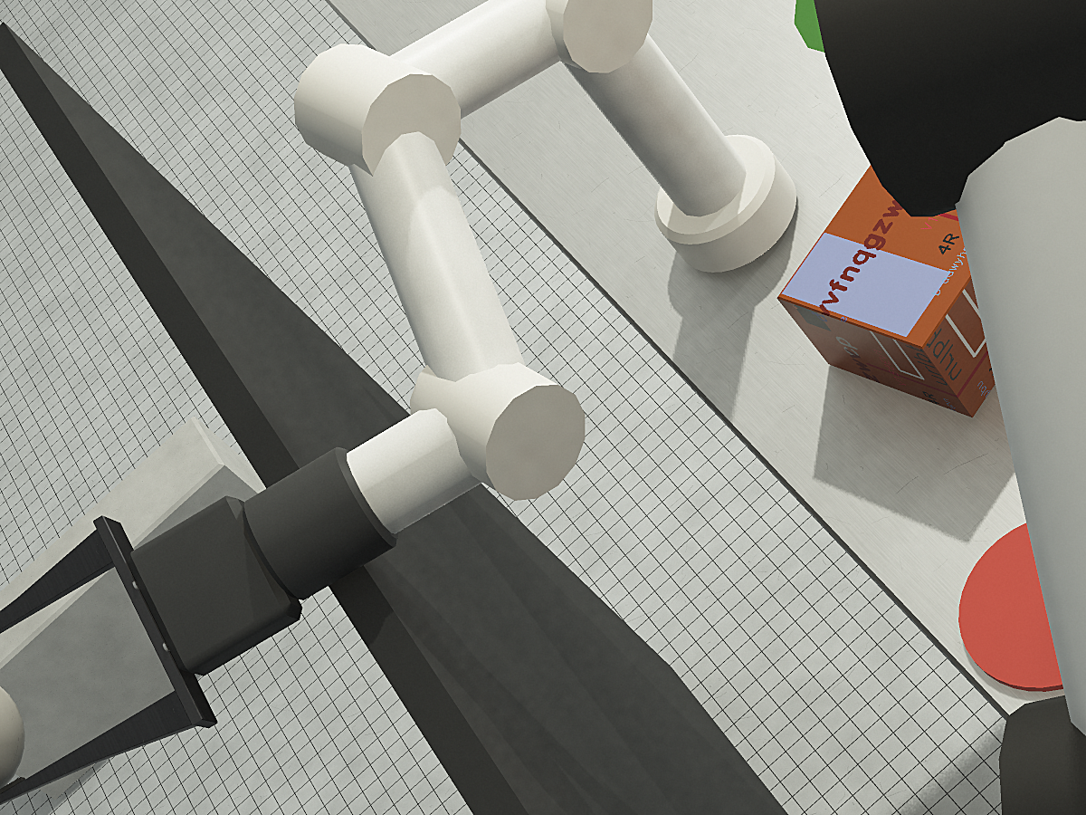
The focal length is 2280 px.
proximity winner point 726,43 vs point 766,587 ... Point 726,43
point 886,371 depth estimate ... 3.8 feet
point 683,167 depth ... 4.1 feet
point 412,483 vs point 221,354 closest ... Point 412,483
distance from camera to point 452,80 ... 3.7 feet
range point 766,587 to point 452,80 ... 3.9 feet
